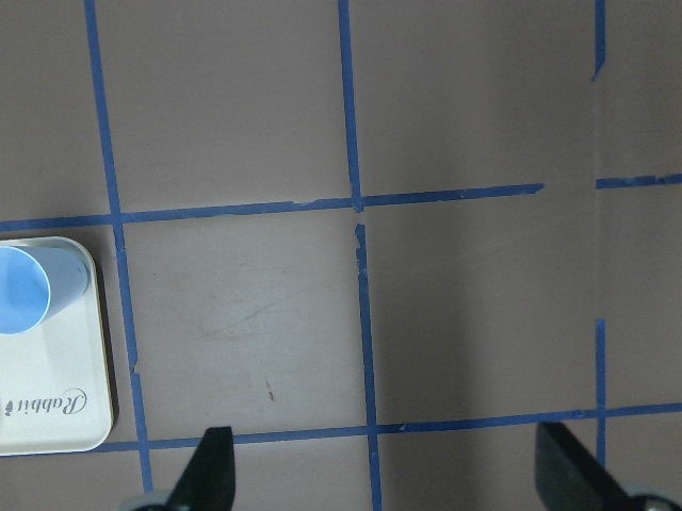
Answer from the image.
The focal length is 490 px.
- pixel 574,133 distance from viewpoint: 19 inches
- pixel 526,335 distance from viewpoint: 20 inches
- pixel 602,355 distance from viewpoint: 20 inches
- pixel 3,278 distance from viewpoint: 18 inches
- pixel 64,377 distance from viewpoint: 20 inches
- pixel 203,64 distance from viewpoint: 19 inches
